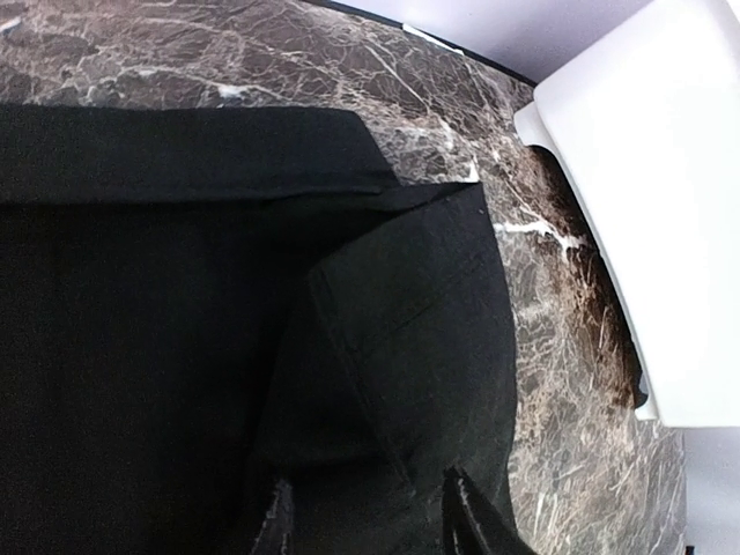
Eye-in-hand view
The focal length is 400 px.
Estimate how far from the lens the black cloth near (405,313) is. (in m) Just the number.

0.112

Estimate how far from the lens the spot at (448,242) is. (in m) Just the number.

0.128

Estimate how far from the lens the spot at (346,67) is. (in m) Just the number.

0.168

Estimate how far from the lens the spot at (295,52) is. (in m) Just the number.

0.152

Estimate how far from the lens the spot at (611,294) is. (in m) Just the number.

0.282

Estimate how far from the lens the spot at (528,146) is. (in m) Just the number.

0.258

Report the depth value at the spot at (555,179). (in m) Just the number.

0.269

